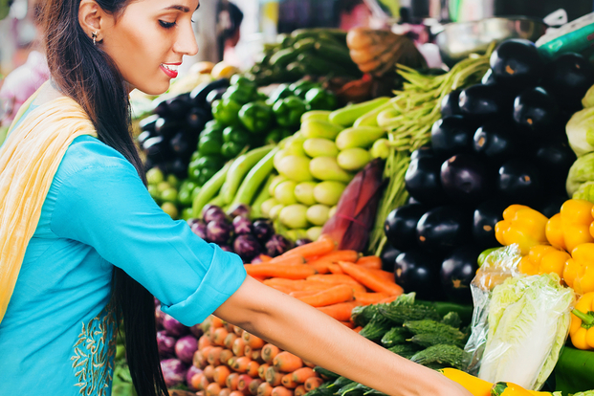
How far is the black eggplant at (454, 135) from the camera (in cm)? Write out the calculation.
Endpoints: (431, 135), (472, 135)
Physical size ~ 19.9 cm
Apparent size = 472 - 431 = 41 px
Focal length ~ 660 px
Depth = focal length * physical size / apparent size = 660 * 19.9 / 41 = 320.3 cm
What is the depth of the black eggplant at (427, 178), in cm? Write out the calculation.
Endpoints: (426, 156), (426, 205)
Physical size ~ 23.7 cm
Apparent size = 205 - 156 = 49 px
Depth = focal length * physical size / apparent size = 660 * 23.7 / 49 = 319.2 cm
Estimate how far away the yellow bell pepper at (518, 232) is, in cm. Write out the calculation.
Endpoints: (494, 228), (545, 228)
Physical size ~ 20.4 cm
Apparent size = 545 - 494 = 51 px
Depth = focal length * physical size / apparent size = 660 * 20.4 / 51 = 264.0 cm
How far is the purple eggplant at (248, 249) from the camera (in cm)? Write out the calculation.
Endpoints: (233, 247), (261, 247)
Physical size ~ 16.5 cm
Apparent size = 261 - 233 = 28 px
Depth = focal length * physical size / apparent size = 660 * 16.5 / 28 = 388.9 cm
